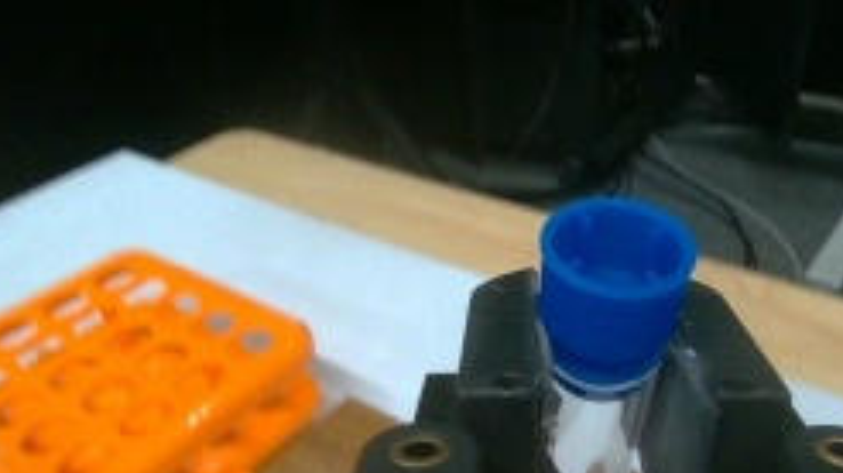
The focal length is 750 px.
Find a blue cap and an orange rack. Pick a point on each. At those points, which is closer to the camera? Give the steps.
Blue cap: pixel (621, 251), depth ≈ 8.9 cm
Orange rack: pixel (131, 385), depth ≈ 26.6 cm
Comparison: 8.9 < 26.6
Answer: blue cap
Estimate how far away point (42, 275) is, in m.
0.413
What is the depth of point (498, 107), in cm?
155.2
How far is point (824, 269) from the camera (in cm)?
140.3
